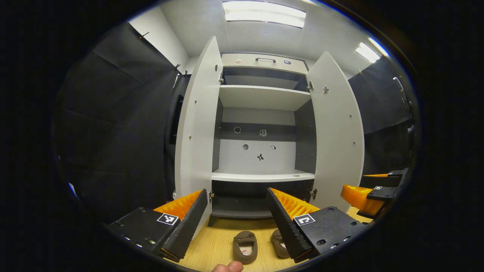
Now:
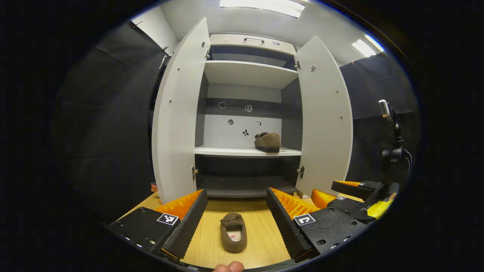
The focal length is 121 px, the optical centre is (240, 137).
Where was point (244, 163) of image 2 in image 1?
[259, 186]
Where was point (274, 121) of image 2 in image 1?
[288, 144]
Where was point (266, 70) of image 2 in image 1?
[279, 94]
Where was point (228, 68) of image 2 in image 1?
[242, 93]
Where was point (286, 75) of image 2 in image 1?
[299, 97]
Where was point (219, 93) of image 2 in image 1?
[234, 117]
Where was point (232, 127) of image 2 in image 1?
[247, 152]
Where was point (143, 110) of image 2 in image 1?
[158, 130]
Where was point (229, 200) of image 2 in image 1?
[243, 221]
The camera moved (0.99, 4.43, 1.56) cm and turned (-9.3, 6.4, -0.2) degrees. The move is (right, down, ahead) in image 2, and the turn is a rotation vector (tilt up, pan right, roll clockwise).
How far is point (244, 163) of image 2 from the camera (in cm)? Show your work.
Match in image 1: (259, 186)
Lens distortion: too large to triangulate
Estimated depth ≈ 72.3 cm
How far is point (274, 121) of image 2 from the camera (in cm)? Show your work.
Match in image 1: (288, 144)
Lens distortion: small
Without the rotation = (288, 144) rotated by (9.3, -6.4, 0.2) degrees = (273, 125)
Shift in y = 125 − 121 = 4 px, too small to triangulate
Estimated depth ≈ 74.4 cm
